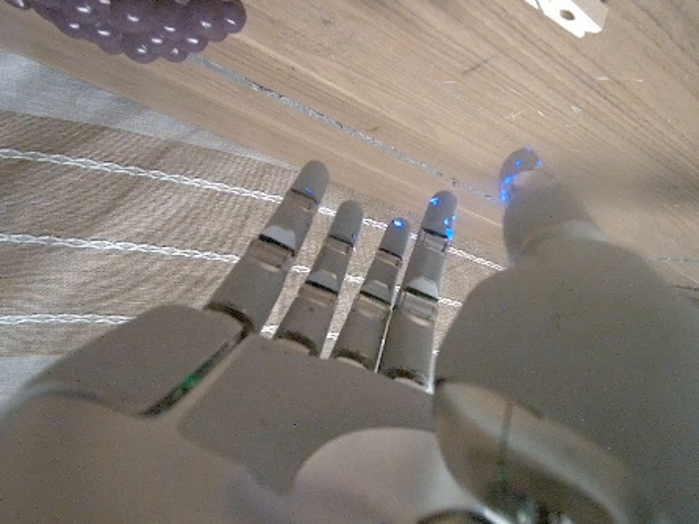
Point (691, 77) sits 17.7 cm from the camera.
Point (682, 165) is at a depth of 25.5 cm.
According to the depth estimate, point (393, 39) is 22.7 cm from the camera.
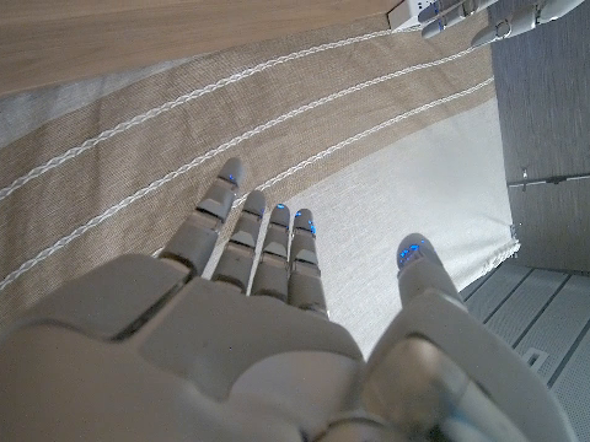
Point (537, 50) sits 136.4 cm from the camera.
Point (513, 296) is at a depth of 161.4 cm.
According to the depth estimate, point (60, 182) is 47.3 cm from the camera.
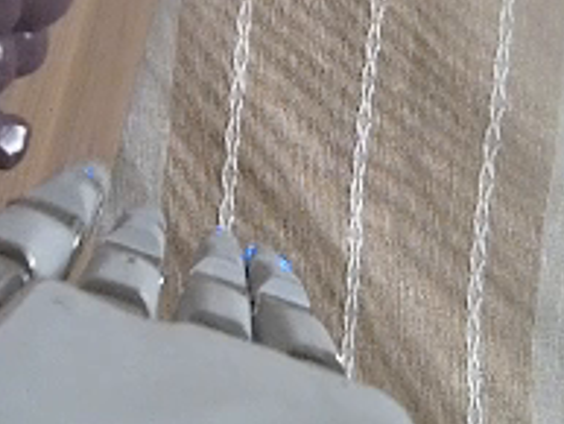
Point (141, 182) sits 52.8 cm from the camera.
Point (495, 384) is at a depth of 55.4 cm.
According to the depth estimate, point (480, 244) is 54.6 cm from the camera.
